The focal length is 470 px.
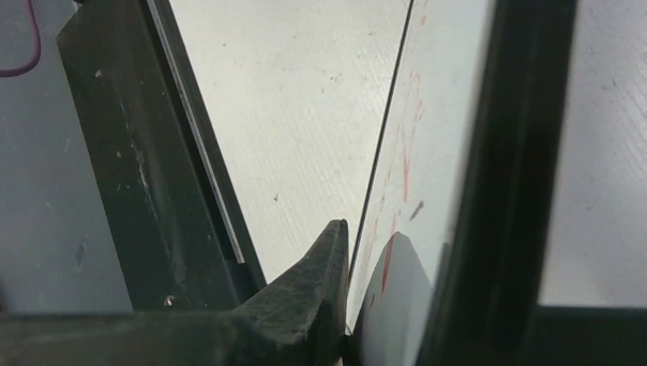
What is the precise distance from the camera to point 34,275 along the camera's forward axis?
0.575 m

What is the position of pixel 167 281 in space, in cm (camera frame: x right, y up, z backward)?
(-13.9, -8.9, -43.6)

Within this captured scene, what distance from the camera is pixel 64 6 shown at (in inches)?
21.23

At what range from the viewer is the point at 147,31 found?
1.481ft

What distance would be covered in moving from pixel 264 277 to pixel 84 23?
13.64 inches

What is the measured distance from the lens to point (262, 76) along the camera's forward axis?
0.374 meters

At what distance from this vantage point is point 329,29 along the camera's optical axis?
338 mm

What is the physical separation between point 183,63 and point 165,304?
0.218 m

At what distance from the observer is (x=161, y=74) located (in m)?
0.441

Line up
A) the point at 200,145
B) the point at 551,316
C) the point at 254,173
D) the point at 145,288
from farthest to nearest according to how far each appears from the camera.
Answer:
the point at 145,288 > the point at 200,145 > the point at 254,173 > the point at 551,316

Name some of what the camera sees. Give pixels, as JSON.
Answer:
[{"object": "board", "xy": [424, 137]}]

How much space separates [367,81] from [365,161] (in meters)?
0.055

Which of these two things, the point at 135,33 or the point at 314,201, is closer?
the point at 314,201

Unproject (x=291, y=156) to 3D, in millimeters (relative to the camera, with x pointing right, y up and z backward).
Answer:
(-23, 20, -357)

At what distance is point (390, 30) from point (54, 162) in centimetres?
42.8

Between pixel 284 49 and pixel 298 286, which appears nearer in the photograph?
pixel 298 286

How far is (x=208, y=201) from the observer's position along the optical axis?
0.408 m

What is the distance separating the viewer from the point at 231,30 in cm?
39.4
